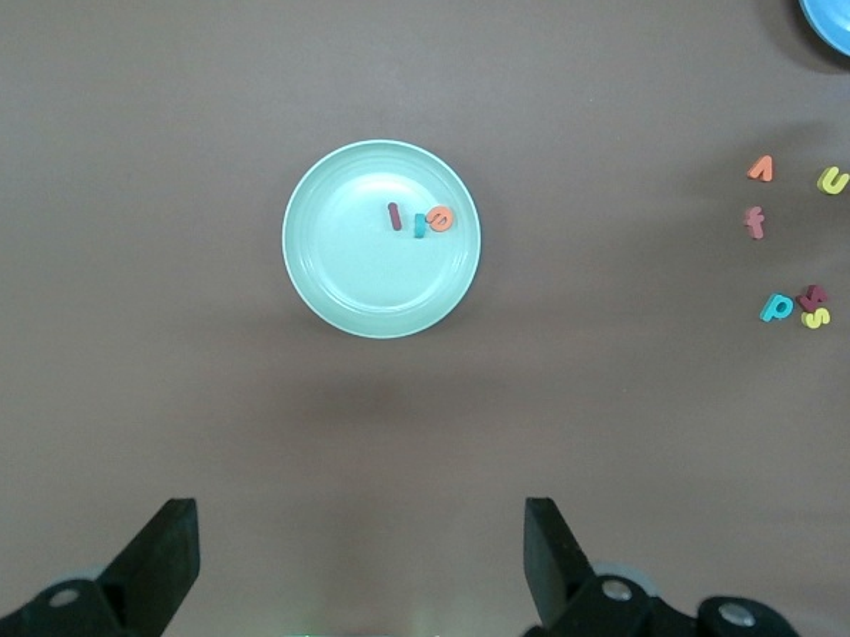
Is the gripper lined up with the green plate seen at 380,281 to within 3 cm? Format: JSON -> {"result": false}
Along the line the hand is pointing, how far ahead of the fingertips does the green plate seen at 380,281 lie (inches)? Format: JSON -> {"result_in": 16}
